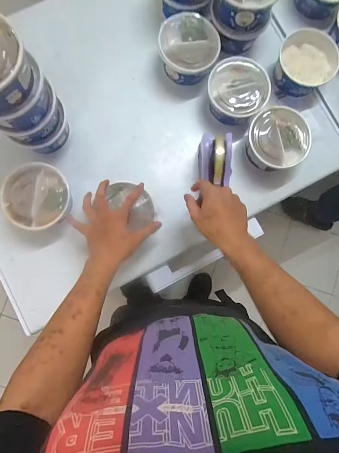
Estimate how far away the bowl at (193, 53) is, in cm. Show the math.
Endpoints: (189, 12), (189, 85)
Physical size ≈ 15.9 cm
Apparent size = 85 − 12 = 73 px
Focal length ≈ 300 px
Distance = focal length × physical size ÷ apparent size = 300 × 15.9 ÷ 73 = 65.3 cm
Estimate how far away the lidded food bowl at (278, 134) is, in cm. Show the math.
Endpoints: (246, 138), (312, 138)
Physical size ≈ 13.9 cm
Apparent size = 312 − 246 = 66 px
Distance = focal length × physical size ÷ apparent size = 300 × 13.9 ÷ 66 = 63.2 cm
